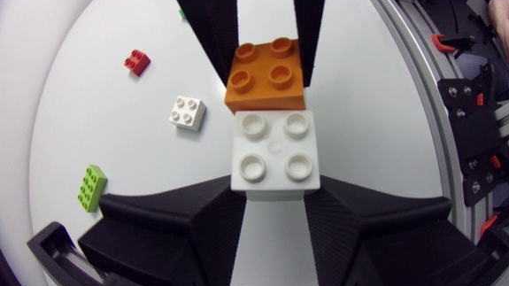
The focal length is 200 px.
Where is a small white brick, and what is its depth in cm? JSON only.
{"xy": [188, 113], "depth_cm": 20.1}
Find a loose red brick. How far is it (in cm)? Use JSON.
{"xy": [135, 61], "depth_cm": 23.4}
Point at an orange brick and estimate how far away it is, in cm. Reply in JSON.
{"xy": [268, 73], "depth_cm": 7.5}
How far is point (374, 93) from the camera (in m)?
0.222
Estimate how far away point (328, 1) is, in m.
0.280
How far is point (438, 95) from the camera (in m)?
0.180
